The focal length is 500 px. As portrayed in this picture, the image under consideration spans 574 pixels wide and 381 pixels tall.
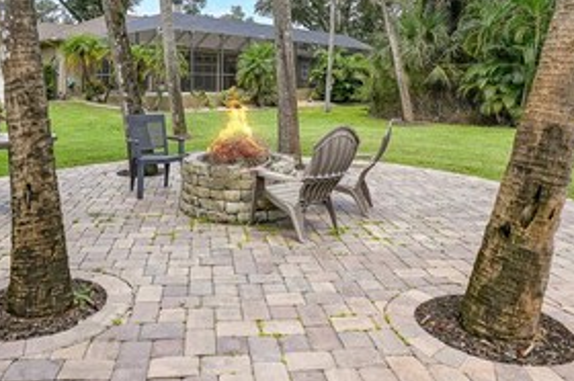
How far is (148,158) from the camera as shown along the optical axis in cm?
582

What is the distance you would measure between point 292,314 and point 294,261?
898 millimetres

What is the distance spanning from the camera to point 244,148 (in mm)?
5342

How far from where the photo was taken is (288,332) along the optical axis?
10.0ft

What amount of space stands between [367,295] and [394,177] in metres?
4.22

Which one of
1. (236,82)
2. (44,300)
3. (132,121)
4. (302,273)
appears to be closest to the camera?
(44,300)

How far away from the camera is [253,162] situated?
5.38 meters

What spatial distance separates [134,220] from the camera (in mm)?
5060

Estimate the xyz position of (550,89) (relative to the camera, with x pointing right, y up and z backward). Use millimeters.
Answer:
(1302, 536, -2619)

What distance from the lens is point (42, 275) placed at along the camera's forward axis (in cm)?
294

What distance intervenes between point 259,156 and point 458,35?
1321 cm

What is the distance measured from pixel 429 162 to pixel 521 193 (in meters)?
6.42

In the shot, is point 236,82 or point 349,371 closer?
point 349,371

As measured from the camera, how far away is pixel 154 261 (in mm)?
4035

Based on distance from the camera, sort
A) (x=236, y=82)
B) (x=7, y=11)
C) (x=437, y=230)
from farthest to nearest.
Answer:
1. (x=236, y=82)
2. (x=437, y=230)
3. (x=7, y=11)

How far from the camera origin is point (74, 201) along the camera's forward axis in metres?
5.65

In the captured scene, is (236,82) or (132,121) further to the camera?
(236,82)

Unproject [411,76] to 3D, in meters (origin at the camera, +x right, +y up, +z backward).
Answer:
(4.14, 4.02, -17.28)

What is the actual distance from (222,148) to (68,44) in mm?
16462

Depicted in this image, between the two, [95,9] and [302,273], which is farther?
[95,9]

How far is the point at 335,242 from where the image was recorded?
463 cm

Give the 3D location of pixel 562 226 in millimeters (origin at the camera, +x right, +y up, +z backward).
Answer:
(2624, -267, -5335)

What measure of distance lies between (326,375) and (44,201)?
69.1 inches
